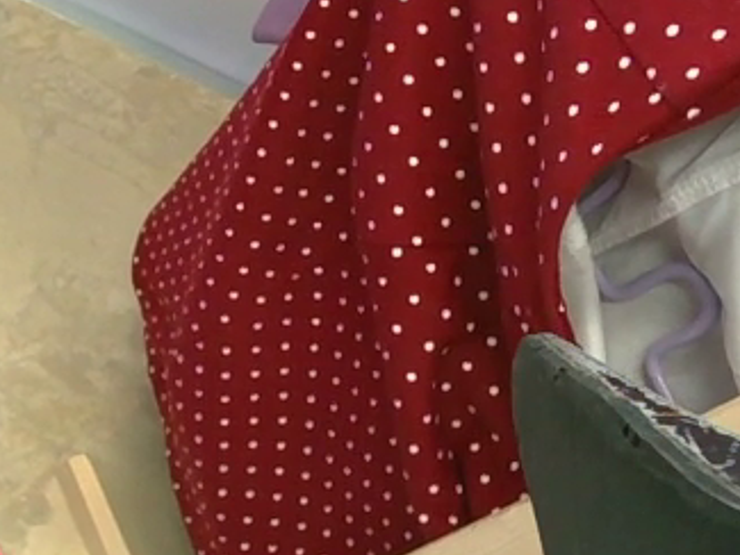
What's the z-distance of point (358,69) from the camera? -> 35.2 cm
Estimate how far from the lens point (506,219) is. -> 28.8 cm
From the camera's point of view, is point (668,360) or point (55,376) farther away? -> Point (55,376)
Point (231,542) and point (62,73): which one is nearer to the camera? -> Point (231,542)
Looking at this photo, what's the depth of point (392,23)? -> 31.3 cm
Estimate the real-world distance between point (358,69) and point (392,23). -> 4.1 cm
